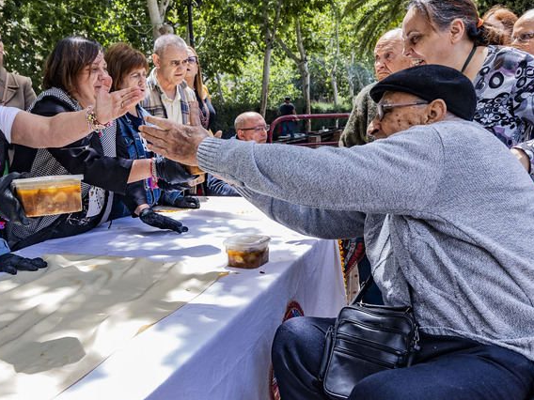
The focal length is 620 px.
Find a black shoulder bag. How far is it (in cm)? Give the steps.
Pixel: (367, 344)
Endpoints: (321, 380), (412, 306)
Apparent size = √((412 − 321)² + (380 − 306)²) = 117 px
True size ≈ 22.0 cm
Distance = focal length × true size / apparent size = 620 × 22.0 / 117 = 116.6 cm
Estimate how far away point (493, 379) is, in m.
1.054
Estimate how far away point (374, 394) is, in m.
1.028
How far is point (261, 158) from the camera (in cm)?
116.9
